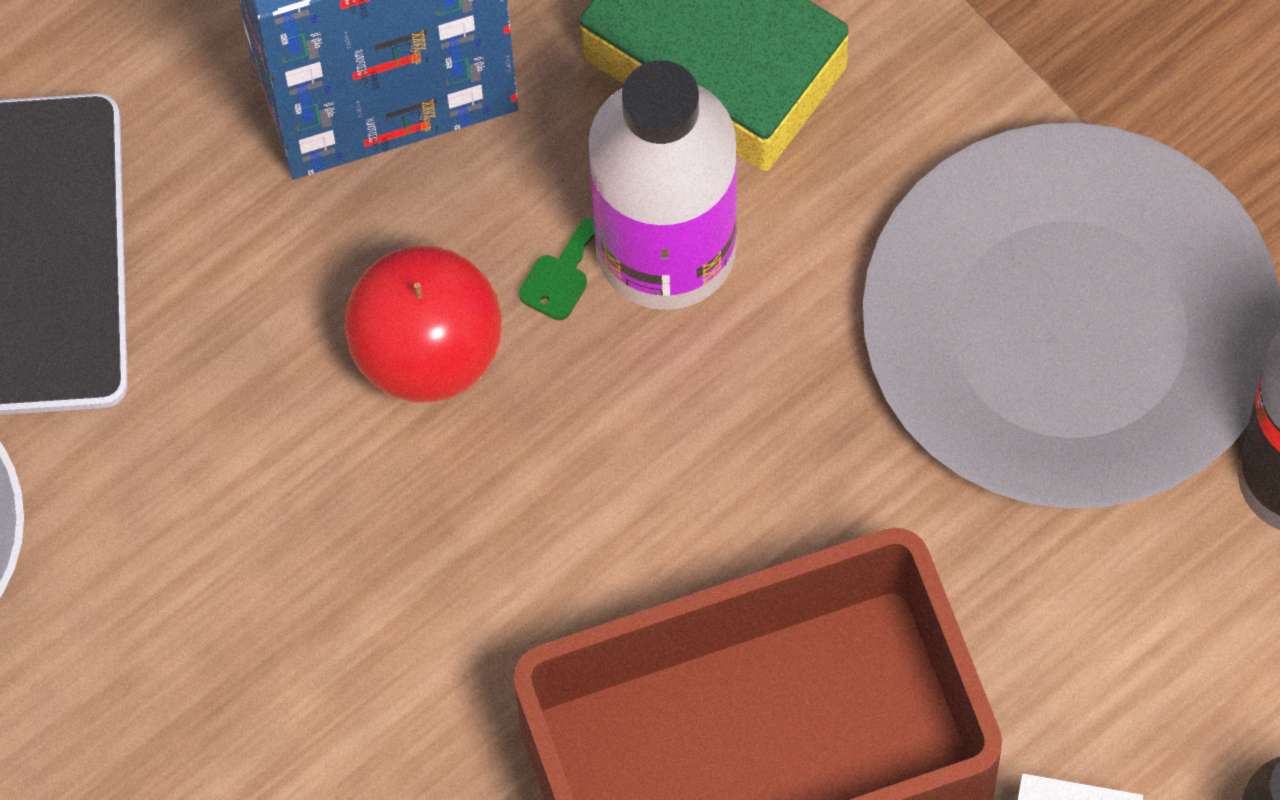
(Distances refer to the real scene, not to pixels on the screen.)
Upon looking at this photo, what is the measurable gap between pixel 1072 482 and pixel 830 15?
0.730 feet

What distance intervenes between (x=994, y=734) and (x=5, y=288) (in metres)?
0.46

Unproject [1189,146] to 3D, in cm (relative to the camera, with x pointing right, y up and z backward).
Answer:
(31.4, 14.5, -280.0)

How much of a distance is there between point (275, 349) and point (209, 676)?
144 mm

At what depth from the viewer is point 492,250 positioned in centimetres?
203.8

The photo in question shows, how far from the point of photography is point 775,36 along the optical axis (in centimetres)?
203.0

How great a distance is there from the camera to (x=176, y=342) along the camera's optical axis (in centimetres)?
202.6

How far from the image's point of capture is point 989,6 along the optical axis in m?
2.84

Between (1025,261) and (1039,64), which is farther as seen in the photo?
(1039,64)

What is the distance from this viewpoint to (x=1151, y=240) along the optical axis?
202.7 centimetres

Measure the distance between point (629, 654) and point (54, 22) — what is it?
0.39 metres

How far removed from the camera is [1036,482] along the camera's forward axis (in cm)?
197.7

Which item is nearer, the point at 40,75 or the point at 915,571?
the point at 915,571

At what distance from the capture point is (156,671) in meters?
1.97

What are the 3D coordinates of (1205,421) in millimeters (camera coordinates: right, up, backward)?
(229, -9, -1987)

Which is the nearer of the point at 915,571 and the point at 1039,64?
the point at 915,571

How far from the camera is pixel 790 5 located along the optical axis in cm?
203.6
